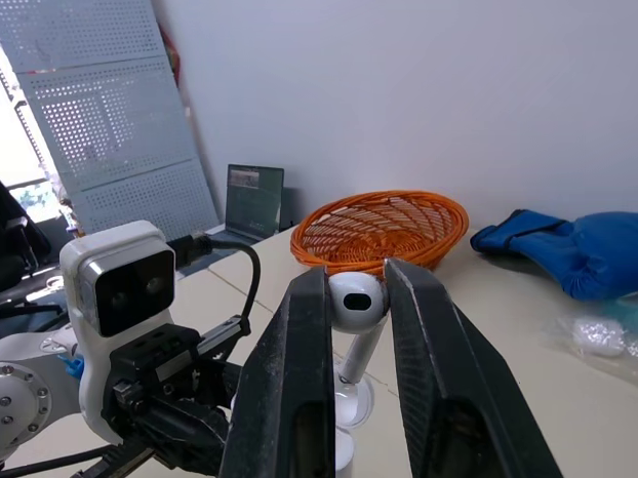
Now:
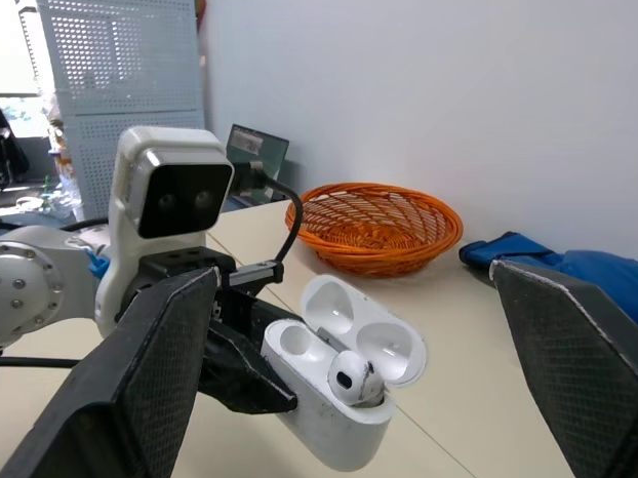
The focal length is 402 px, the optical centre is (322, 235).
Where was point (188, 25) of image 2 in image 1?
[167, 81]
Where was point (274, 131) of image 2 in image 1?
[268, 163]
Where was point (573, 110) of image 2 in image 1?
[550, 75]
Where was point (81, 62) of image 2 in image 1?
[80, 139]
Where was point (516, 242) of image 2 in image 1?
[525, 219]
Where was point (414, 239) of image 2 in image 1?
[424, 239]
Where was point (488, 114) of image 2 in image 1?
[467, 99]
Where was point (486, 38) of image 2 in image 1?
[446, 26]
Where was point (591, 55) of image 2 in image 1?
[553, 18]
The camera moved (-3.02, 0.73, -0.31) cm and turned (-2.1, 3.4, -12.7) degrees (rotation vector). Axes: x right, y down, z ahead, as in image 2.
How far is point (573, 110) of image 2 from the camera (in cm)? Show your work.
Same point in image 1: (550, 75)
Lens distortion: small
With the camera's turn undone = (550, 75) rotated by (2.1, -3.4, 12.7) degrees = (552, 114)
Parallax in x = 552 - 573 = -21 px
Pixels from centre = 552 - 322 = 230 px
Depth = (focal length × move right - pixels from centre × move ahead) / parallax = (402 × (-3.02) - 230 × (-0.31)) / (-21) = (-1214.04 - (-71.3)) / (-21) = -1142.74 / (-21) = 54.4 cm
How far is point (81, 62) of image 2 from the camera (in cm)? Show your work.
Same point in image 1: (80, 139)
Lens distortion: small
With the camera's turn undone = (80, 139) rotated by (2.1, -3.4, 12.7) degrees = (74, 63)
Parallax in x = 74 - 81 = -7 px, too small to triangulate
Depth by eye ≈ 116.1 cm
